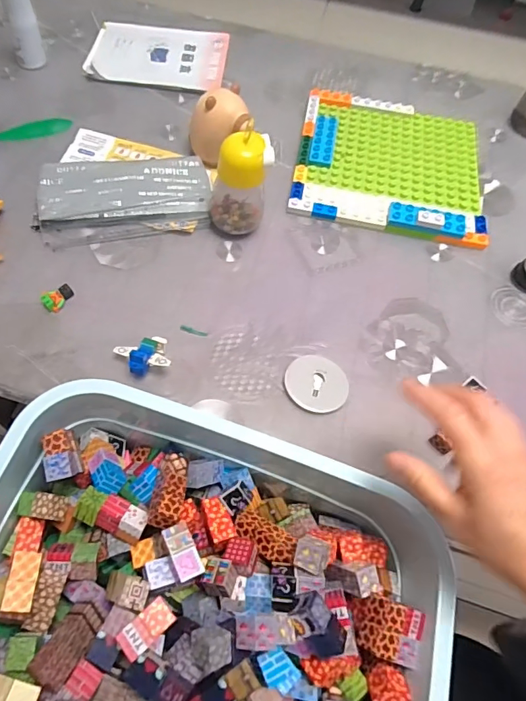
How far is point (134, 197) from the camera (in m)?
0.579
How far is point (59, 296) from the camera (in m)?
0.518
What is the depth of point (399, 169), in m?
0.629
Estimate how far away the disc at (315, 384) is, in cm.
49.2
